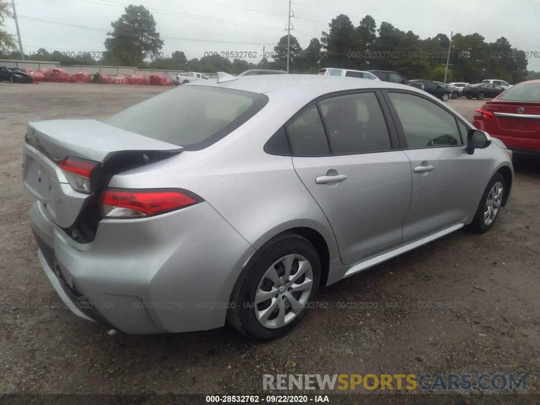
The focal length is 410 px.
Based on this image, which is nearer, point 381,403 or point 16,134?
point 381,403

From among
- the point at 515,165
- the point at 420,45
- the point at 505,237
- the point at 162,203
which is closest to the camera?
the point at 162,203

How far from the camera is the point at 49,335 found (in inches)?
97.7

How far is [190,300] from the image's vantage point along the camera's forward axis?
2021mm

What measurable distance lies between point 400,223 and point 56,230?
89.4 inches

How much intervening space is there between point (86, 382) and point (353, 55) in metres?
71.9

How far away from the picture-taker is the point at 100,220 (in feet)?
6.26

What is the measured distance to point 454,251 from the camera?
3.80 metres

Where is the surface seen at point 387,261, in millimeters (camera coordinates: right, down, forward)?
(1013, 515, 3557)

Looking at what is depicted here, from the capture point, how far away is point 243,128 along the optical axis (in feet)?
7.44

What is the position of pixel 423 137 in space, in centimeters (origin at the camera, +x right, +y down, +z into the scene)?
(124, -52, 331)

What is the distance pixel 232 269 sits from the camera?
81.7 inches

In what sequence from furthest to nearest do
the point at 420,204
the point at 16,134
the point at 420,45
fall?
the point at 420,45
the point at 16,134
the point at 420,204

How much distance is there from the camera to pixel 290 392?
2.14 meters

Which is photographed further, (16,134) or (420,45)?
(420,45)

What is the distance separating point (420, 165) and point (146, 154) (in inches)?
80.6

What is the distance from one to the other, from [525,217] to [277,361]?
12.3 ft

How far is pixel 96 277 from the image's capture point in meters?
1.92

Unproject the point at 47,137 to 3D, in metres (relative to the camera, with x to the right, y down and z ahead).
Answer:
(-1.19, -0.35, 2.20)

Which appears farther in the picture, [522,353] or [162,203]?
[522,353]

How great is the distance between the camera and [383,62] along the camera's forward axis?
221 ft

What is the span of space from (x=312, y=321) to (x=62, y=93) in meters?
23.1

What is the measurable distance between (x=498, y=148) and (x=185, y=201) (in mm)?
3474
